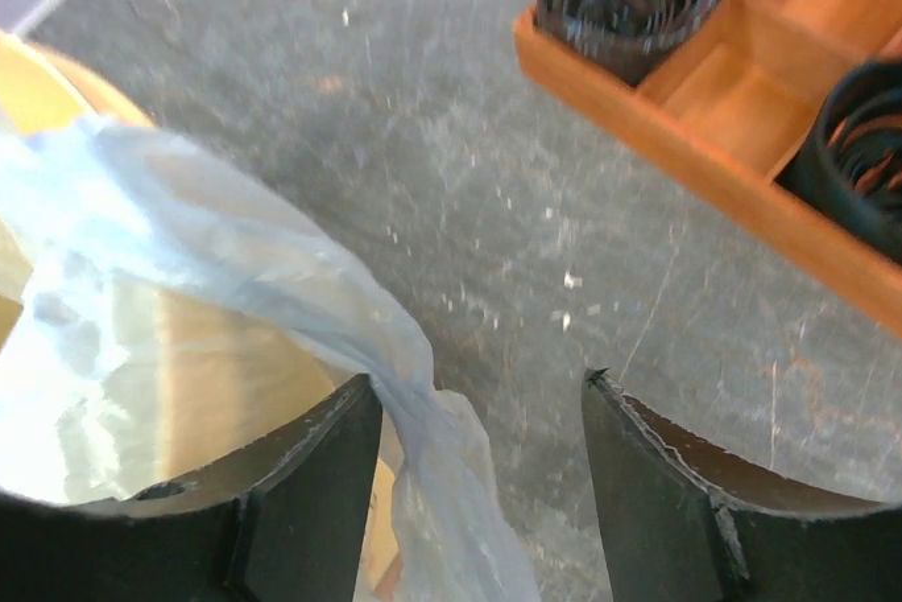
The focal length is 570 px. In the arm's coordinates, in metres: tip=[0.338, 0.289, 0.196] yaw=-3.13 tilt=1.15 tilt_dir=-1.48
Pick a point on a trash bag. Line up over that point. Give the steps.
Trash bag: pixel (133, 217)
Going straight down, the gripper lands at: (543, 429)
Offset right in the picture: about -0.067 m
Offset up in the picture: about 0.031 m
Picture right, in the arm's axes = (cos(yaw), sin(yaw)) = (cos(-3.13), sin(-3.13)) = (-1.000, -0.012)
Picture up, in the arm's axes = (-sin(yaw), cos(yaw)) = (0.012, -1.000)
Move = offset right * picture right + offset up * picture up = -0.067 * (-1.000, -0.012) + 0.031 * (0.012, -1.000) = (0.067, -0.030) m
New position = tip + move = (0.338, 0.289) + (0.067, -0.030) = (0.405, 0.259) m
Distance to move = sqrt(0.067^2 + (-0.030)^2) = 0.073 m
Lined up before moving (within 0.02 m)? 0.073 >= 0.02, so no
